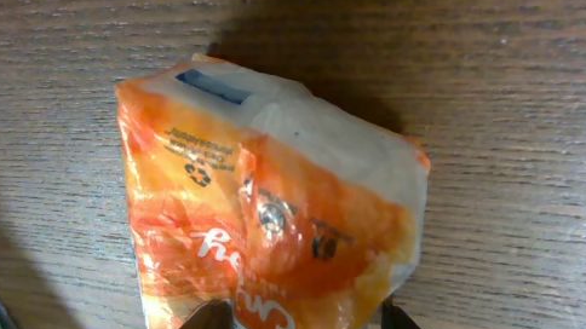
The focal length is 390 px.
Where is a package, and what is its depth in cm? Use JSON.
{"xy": [276, 189], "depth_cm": 5.8}
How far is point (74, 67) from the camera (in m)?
0.092
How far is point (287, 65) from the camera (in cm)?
7.6
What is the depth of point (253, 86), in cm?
6.4
